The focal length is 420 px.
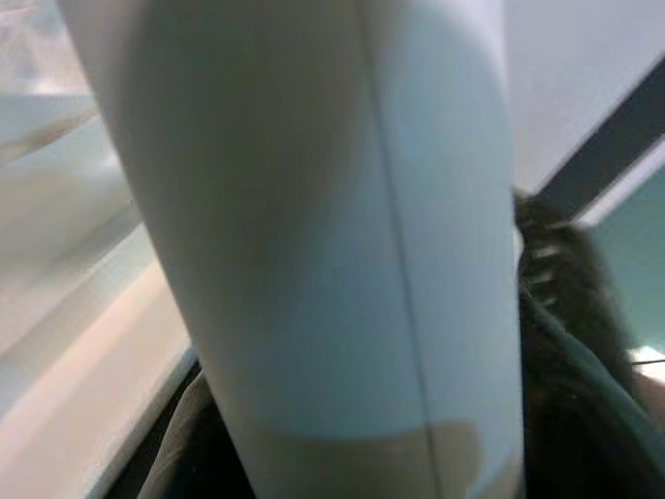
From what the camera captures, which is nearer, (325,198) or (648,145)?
(325,198)

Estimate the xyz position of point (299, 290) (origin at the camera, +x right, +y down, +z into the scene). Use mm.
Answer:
(-5, 7, 60)

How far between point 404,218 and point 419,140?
1.1 cm

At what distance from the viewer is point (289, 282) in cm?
6.0

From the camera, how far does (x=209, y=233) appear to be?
6.0cm

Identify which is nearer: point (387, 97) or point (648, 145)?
point (387, 97)

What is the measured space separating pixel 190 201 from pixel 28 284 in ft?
0.817

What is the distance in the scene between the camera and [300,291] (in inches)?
2.37

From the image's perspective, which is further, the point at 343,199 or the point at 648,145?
the point at 648,145

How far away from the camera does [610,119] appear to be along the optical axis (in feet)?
1.266

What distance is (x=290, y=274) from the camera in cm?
6.0

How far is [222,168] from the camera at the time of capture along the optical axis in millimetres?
56

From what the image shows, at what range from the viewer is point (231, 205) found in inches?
2.28

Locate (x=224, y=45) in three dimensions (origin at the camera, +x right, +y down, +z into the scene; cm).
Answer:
(-1.4, -2.4, 5.2)

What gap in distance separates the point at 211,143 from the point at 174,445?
0.145 ft

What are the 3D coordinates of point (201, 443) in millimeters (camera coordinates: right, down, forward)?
(-20, 29, 62)

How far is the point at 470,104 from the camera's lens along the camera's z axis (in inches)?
2.37

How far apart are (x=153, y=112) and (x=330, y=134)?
0.024m

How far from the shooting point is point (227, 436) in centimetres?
6.4

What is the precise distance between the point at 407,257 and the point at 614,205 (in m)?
0.448
